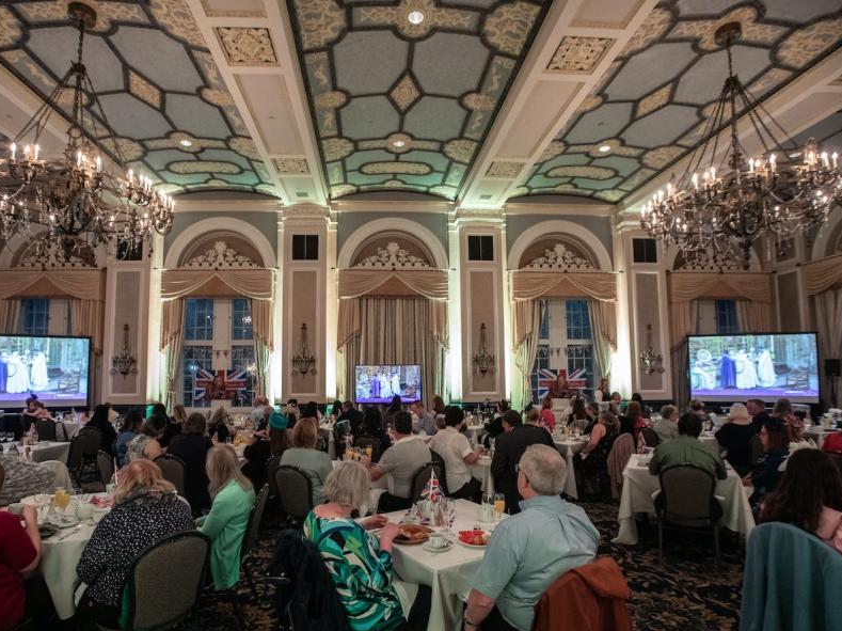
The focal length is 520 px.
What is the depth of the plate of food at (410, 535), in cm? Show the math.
Edges: (395, 536), (429, 538)
Actual size ≈ 17.4 cm
Size in the image = √((429 - 395)² + (538 - 536)²) = 34 px
Depth = focal length · actual size / size in the image = 520 · 17.4 / 34 = 266.1 cm
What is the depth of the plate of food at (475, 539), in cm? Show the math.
Edges: (457, 535), (489, 539)
Actual size ≈ 16.4 cm
Size in the image = √((489 - 457)² + (539 - 535)²) = 32 px
Depth = focal length · actual size / size in the image = 520 · 16.4 / 32 = 266.5 cm
